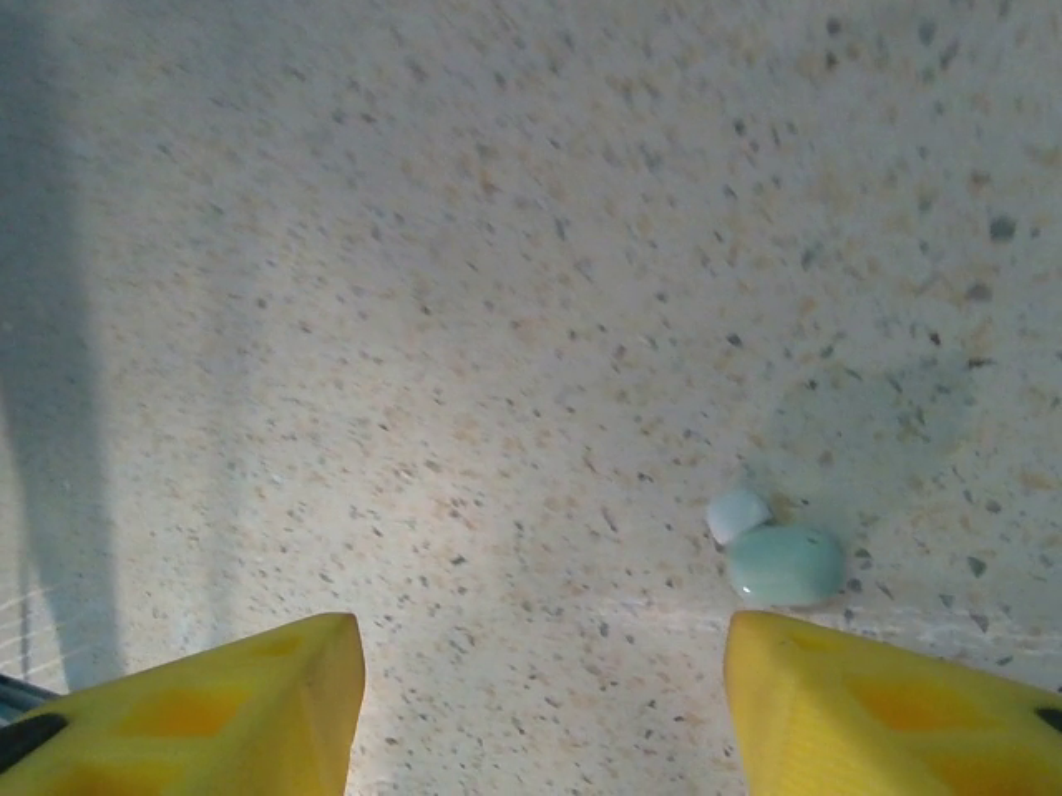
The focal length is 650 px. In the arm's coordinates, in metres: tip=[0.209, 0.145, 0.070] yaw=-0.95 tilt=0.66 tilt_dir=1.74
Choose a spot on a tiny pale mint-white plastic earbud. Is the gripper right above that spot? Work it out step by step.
Tiny pale mint-white plastic earbud: pixel (735, 513)
Spot straight below the gripper: (701, 518)
Error right in the picture ≈ 0.010 m
Error up in the picture ≈ 0.005 m
Picture right, in the arm's axes = (cos(yaw), sin(yaw)) = (cos(-0.95), sin(-0.95)) = (0.582, -0.813)
Picture up, in the arm's axes = (-sin(yaw), cos(yaw)) = (0.813, 0.582)
Move = error right * picture right + error up * picture up = 0.010 * (0.582, -0.813) + 0.005 * (0.813, 0.582) = (0.010, -0.005) m
Target = tip + move = (0.209, 0.145) + (0.010, -0.005) = (0.219, 0.140) m
Distance to move = sqrt(0.010^2 + (-0.005)^2) = 0.011 m
Lined up (within 0.02 m)? 0.011 < 0.02, so yes
